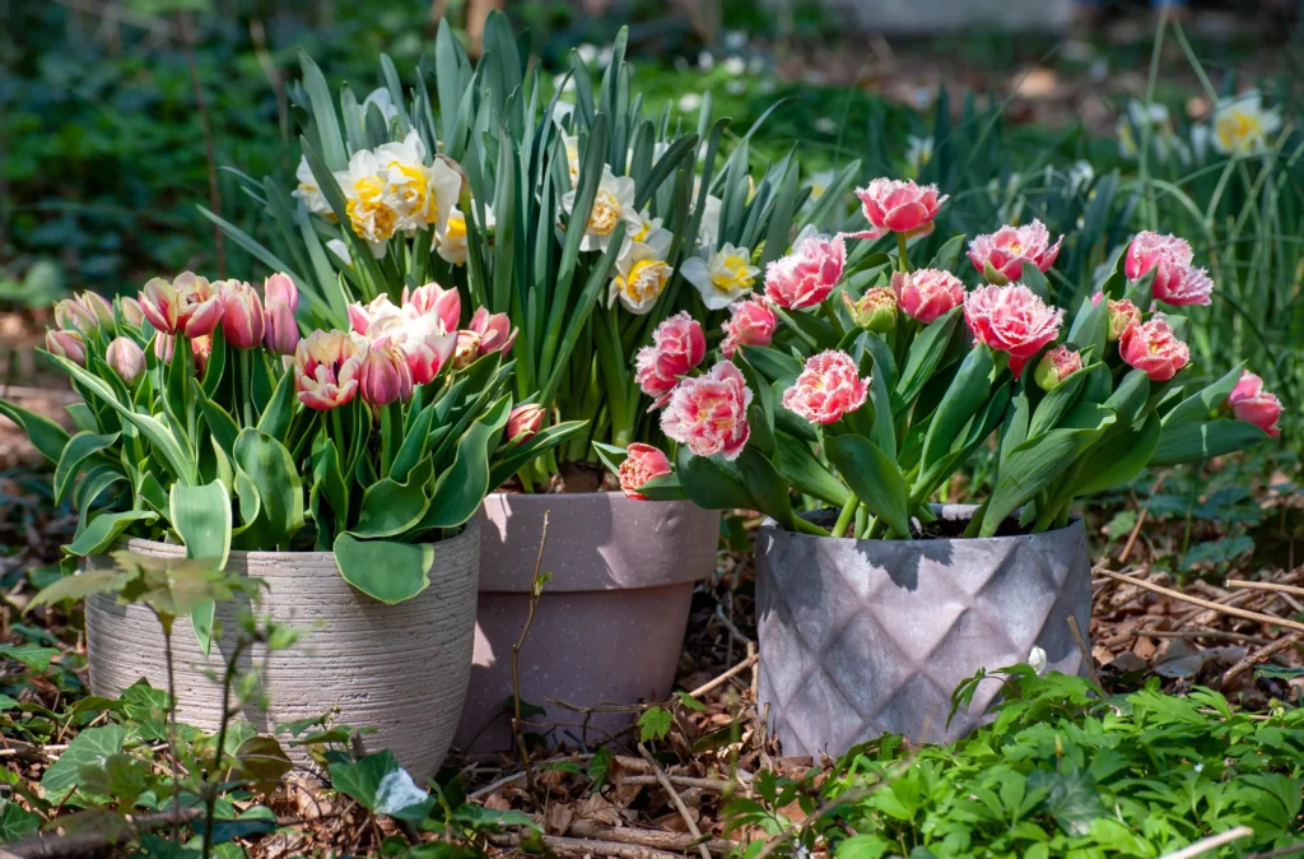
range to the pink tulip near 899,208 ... 1.3 m
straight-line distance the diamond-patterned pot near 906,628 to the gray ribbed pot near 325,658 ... 0.4 m
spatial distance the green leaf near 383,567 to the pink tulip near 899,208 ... 0.4 m
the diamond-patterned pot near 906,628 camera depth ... 1.2 m
